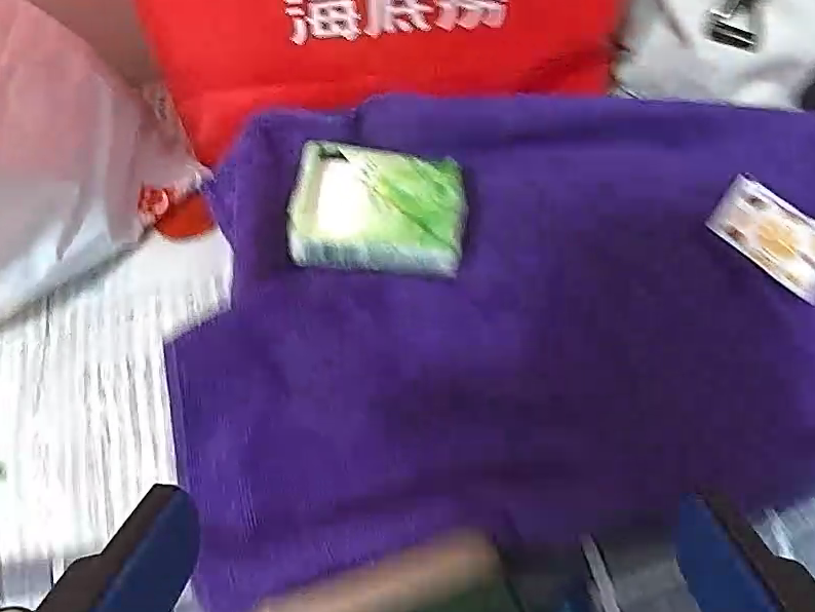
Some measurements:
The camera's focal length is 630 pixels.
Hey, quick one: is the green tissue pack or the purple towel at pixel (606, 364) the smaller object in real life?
green tissue pack
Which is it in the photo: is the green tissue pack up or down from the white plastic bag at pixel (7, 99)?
down
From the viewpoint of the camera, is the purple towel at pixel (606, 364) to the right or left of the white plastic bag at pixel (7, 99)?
right
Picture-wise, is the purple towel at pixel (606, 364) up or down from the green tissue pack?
down
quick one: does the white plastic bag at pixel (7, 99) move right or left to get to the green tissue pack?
right
